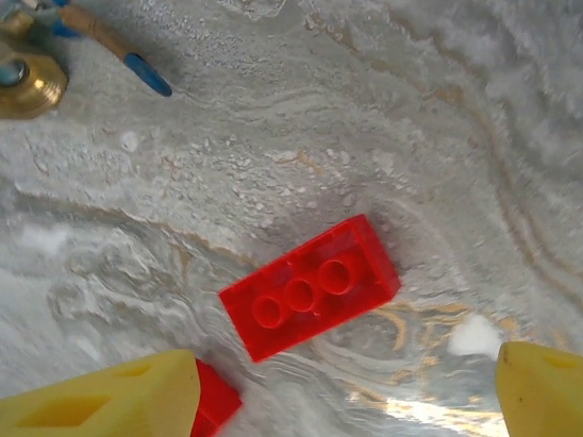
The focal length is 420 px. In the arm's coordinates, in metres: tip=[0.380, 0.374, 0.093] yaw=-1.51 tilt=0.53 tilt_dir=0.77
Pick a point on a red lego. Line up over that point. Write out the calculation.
Red lego: pixel (338, 276)
Where the gripper would land: (411, 290)
Gap right in the image ≈ -0.023 m
Gap up in the image ≈ 0.008 m
Image right, in the arm's axes = (cos(yaw), sin(yaw)) = (cos(-1.51), sin(-1.51)) = (0.061, -0.998)
Image up, in the arm's axes = (-sin(yaw), cos(yaw)) = (0.998, 0.061)
Move = gap right × image right + gap up × image up = -0.023 × (0.061, -0.998) + 0.008 × (0.998, 0.061) = (0.007, 0.023) m
Goal = tip + move = (0.380, 0.374) + (0.007, 0.023) = (0.387, 0.397) m
Distance to move = √(0.007² + 0.023²) = 0.024 m
Already lined up (within 0.02 m)? 0.024 ≥ 0.02, so no
